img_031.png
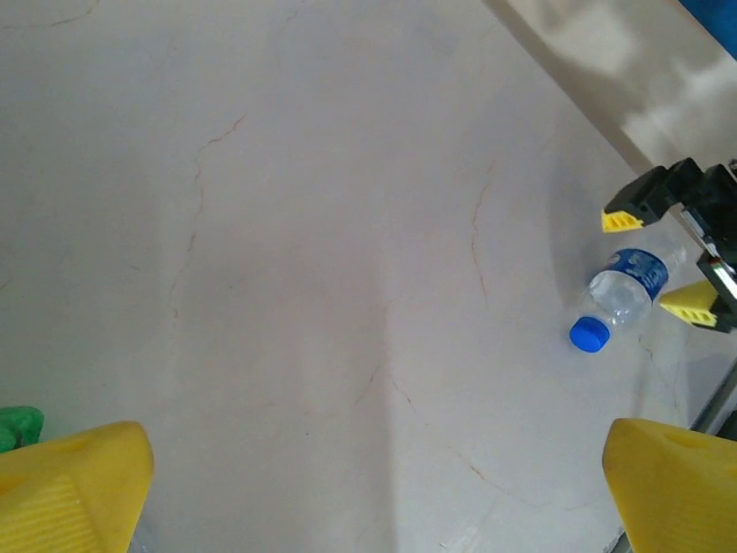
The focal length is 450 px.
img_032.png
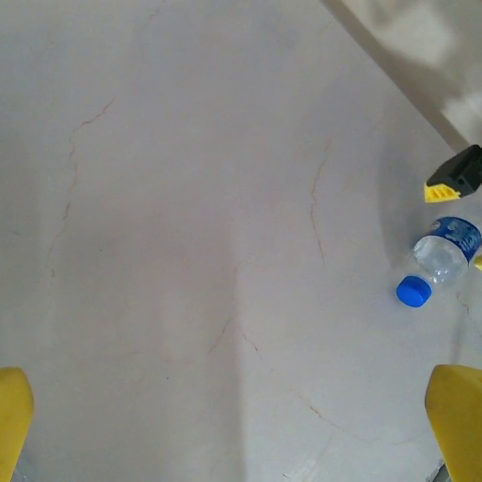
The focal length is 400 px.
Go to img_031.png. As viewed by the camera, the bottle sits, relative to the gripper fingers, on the right.
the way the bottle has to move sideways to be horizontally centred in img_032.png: left.
